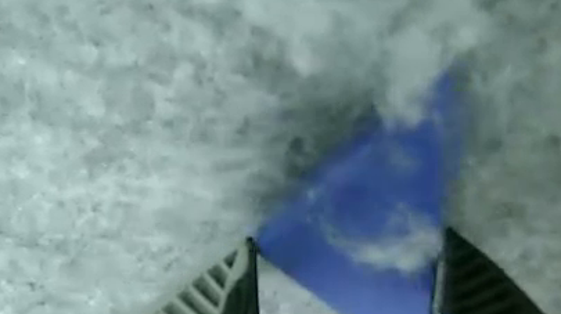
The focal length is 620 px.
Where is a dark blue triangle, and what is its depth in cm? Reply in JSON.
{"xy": [369, 220], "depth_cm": 11.5}
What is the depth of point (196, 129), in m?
0.107
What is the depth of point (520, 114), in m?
0.106
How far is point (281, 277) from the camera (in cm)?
12.2
